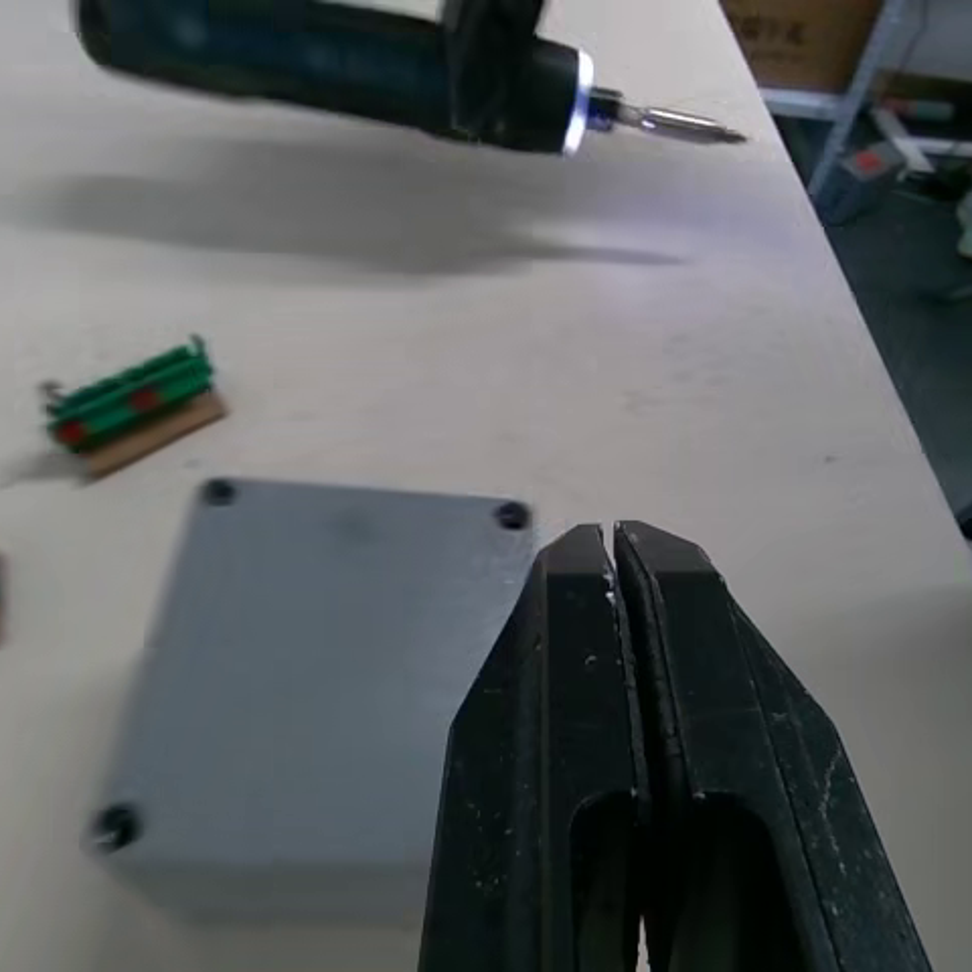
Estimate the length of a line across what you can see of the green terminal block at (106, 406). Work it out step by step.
True span ≈ 4.7 cm
Opposite edges: (49, 427), (211, 369)
Span in pixels = √((211 − 49)² + (427 − 369)²) = 172 px
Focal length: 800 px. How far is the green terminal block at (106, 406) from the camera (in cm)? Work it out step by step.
Distance from the camera = focal length × true span / span in pixels = 800 × 4.7 / 172 = 21.9 cm
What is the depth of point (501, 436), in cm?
25.9
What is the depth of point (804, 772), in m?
0.06
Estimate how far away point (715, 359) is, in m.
0.30
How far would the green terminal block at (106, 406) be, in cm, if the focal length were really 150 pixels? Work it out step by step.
Distance from the camera = focal length × true span / span in pixels = 150 × 4.7 / 172 = 4.1 cm
